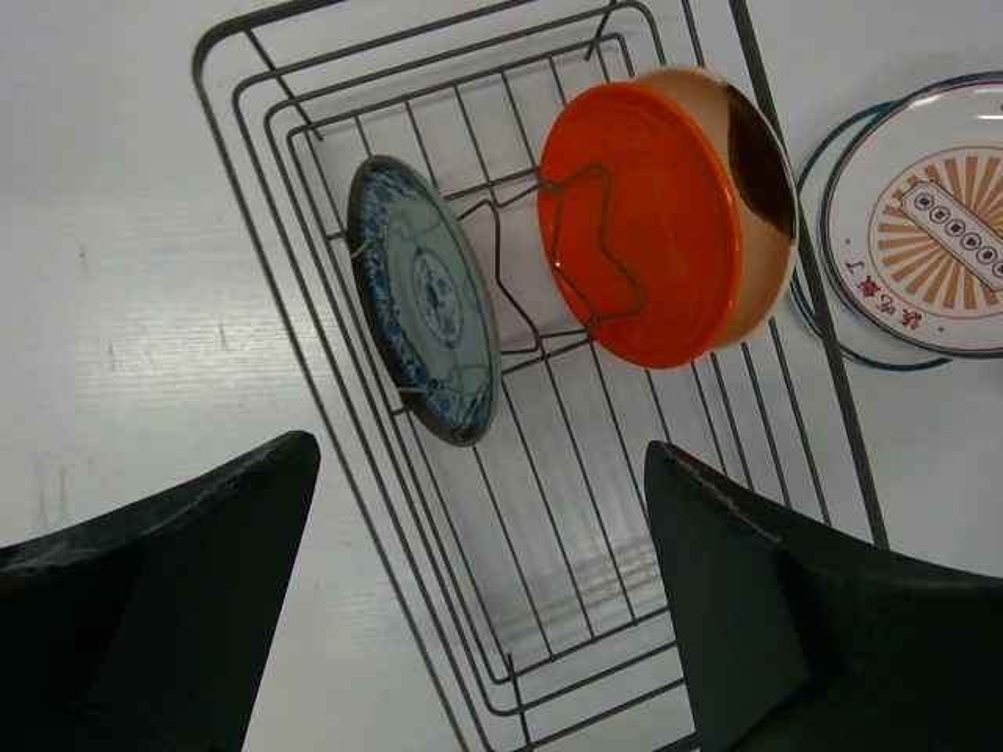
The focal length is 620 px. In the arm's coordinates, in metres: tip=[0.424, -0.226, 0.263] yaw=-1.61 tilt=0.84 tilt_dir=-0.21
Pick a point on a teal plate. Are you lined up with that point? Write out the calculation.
Teal plate: at (458, 345)
Where the gripper would land if lowered straight down: (430, 393)
Error right in the picture ≈ 0.010 m
Error up in the picture ≈ 0.025 m
Picture right, in the arm's axes = (cos(yaw), sin(yaw)) = (cos(-1.61), sin(-1.61)) = (-0.039, -0.999)
Picture up, in the arm's axes = (-sin(yaw), cos(yaw)) = (0.999, -0.039)
Move = error right × picture right + error up × picture up = 0.010 × (-0.039, -0.999) + 0.025 × (0.999, -0.039) = (0.025, -0.011) m
Target = tip + move = (0.424, -0.226) + (0.025, -0.011) = (0.449, -0.237) m
Distance to move = √(0.025² + (-0.011)²) = 0.027 m
Lined up (within 0.02 m)? 0.027 ≥ 0.02, so no
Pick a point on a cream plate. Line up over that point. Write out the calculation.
Cream plate: at (911, 226)
Where the gripper would land if lowered straight down: (430, 393)
Error right in the picture ≈ 0.329 m
Error up in the picture ≈ 0.108 m
Picture right, in the arm's axes = (cos(yaw), sin(yaw)) = (cos(-1.61), sin(-1.61)) = (-0.039, -0.999)
Picture up, in the arm's axes = (-sin(yaw), cos(yaw)) = (0.999, -0.039)
Move = error right × picture right + error up × picture up = 0.329 × (-0.039, -0.999) + 0.108 × (0.999, -0.039) = (0.095, -0.333) m
Target = tip + move = (0.424, -0.226) + (0.095, -0.333) = (0.519, -0.559) m
Distance to move = √(0.095² + (-0.333)²) = 0.346 m
Already lined up (within 0.02 m)? 0.346 ≥ 0.02, so no
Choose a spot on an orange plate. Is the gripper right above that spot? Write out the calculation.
Orange plate: at (669, 231)
Where the gripper would land if lowered straight down: (430, 393)
Error right in the picture ≈ 0.111 m
Error up in the picture ≈ 0.080 m
Picture right, in the arm's axes = (cos(yaw), sin(yaw)) = (cos(-1.61), sin(-1.61)) = (-0.039, -0.999)
Picture up, in the arm's axes = (-sin(yaw), cos(yaw)) = (0.999, -0.039)
Move = error right × picture right + error up × picture up = 0.111 × (-0.039, -0.999) + 0.080 × (0.999, -0.039) = (0.076, -0.114) m
Target = tip + move = (0.424, -0.226) + (0.076, -0.114) = (0.500, -0.340) m
Distance to move = √(0.076² + (-0.114)²) = 0.137 m
Lined up (within 0.02 m)? 0.137 ≥ 0.02, so no
